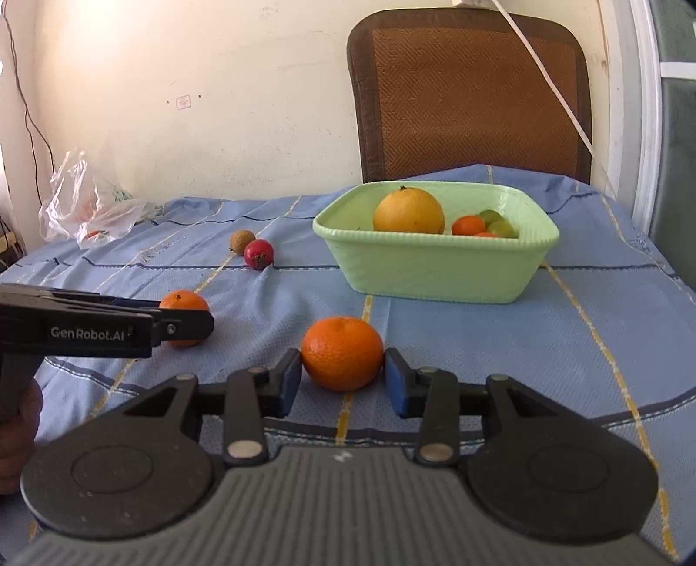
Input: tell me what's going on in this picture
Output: a black gripper is around an orange fruit on a table with a blue cloth, with more fruit scattered about and in a container, and another gripper reaching in from the left.
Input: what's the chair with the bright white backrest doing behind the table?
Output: the backrest is actually brown, and the chair is just standing behind the table.
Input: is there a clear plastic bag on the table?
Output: yes, there's a crumpled see-through bag at the back left.
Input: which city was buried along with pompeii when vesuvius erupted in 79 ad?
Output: herculaneum
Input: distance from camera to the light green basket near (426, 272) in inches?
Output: 7.9in
